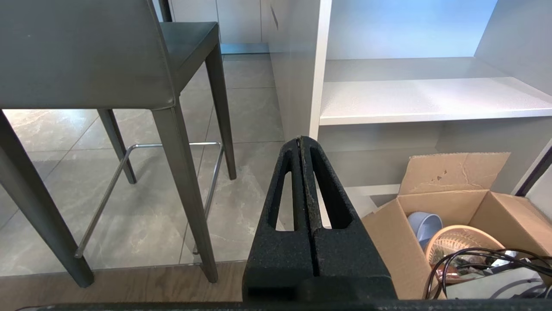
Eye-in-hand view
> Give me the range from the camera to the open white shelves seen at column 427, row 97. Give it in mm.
Approximately 629 mm
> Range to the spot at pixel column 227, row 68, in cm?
Approximately 201.7 cm
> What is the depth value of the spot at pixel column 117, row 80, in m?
Approximately 0.424 m
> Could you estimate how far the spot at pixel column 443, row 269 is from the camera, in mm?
Approximately 534 mm
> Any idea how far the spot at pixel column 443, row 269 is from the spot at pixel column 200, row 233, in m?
Approximately 0.517 m
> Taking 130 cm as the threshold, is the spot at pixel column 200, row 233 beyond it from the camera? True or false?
False
